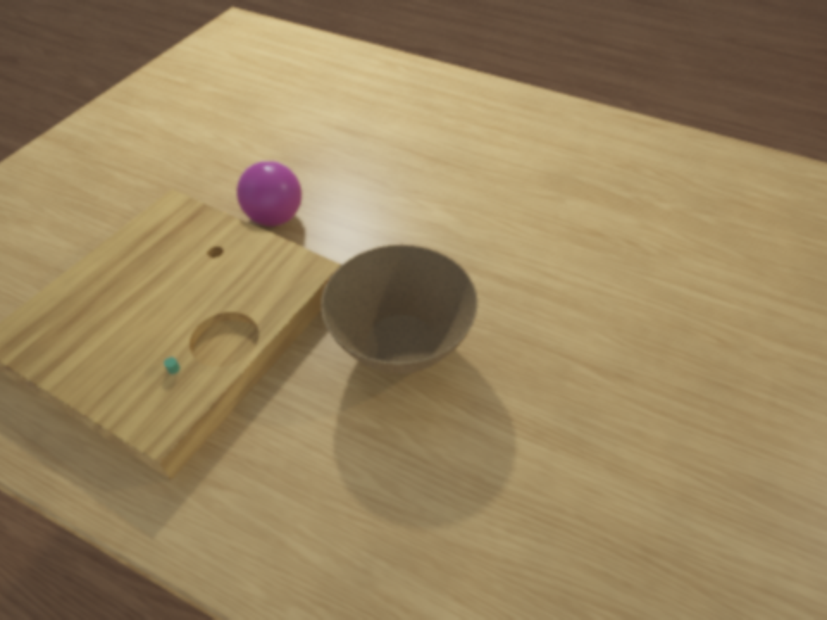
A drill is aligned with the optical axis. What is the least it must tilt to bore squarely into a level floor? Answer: 39°
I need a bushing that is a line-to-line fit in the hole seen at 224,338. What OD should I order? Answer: 5.0 centimeters
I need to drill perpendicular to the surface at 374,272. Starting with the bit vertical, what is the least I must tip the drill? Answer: 64°
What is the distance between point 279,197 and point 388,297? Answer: 13.2 centimeters
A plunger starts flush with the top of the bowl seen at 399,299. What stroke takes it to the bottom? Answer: 5.0 centimeters
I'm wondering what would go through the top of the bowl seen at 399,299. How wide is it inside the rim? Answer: 10.6 centimeters
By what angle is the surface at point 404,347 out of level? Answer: 0°
